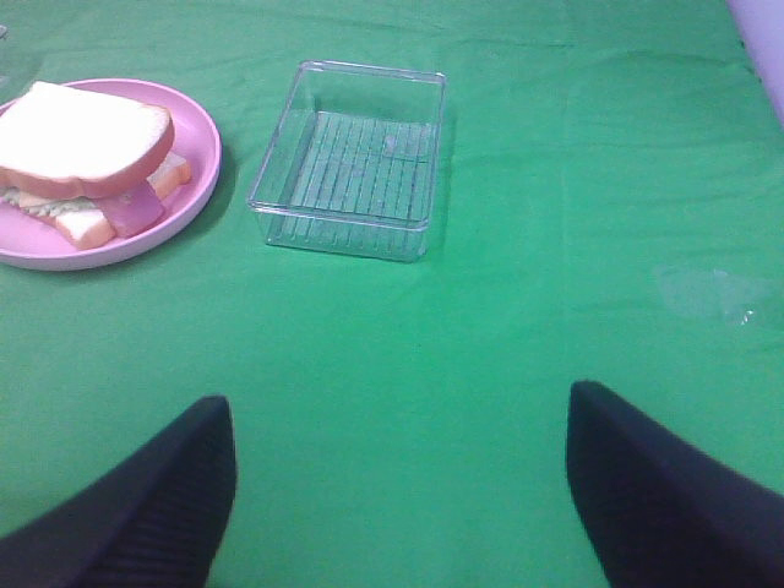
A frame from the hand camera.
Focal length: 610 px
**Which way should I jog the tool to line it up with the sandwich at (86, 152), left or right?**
left

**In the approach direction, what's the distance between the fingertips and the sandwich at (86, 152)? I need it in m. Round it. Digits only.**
0.35

